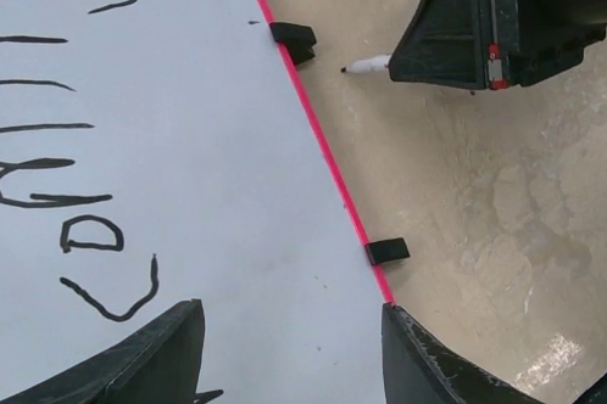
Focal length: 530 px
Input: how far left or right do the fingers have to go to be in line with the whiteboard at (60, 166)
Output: Left 4.4 in
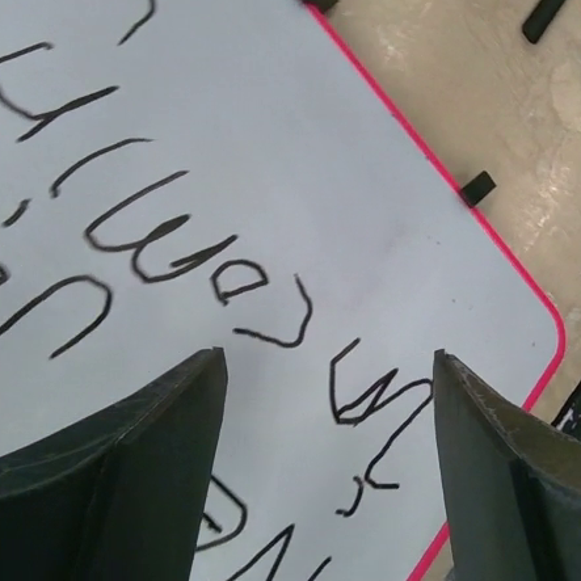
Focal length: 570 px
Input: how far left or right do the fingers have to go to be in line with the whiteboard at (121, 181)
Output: Left 3.8 in
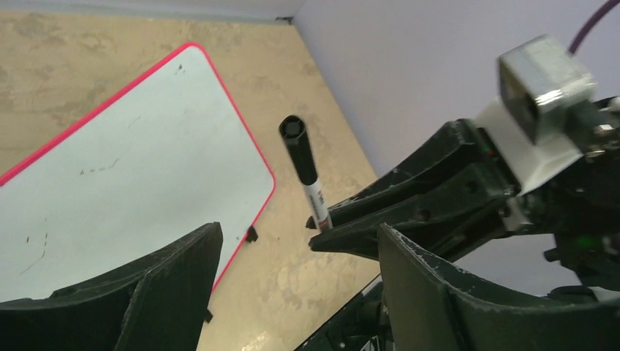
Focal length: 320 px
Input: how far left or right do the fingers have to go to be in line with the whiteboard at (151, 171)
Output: Left 7.7 in
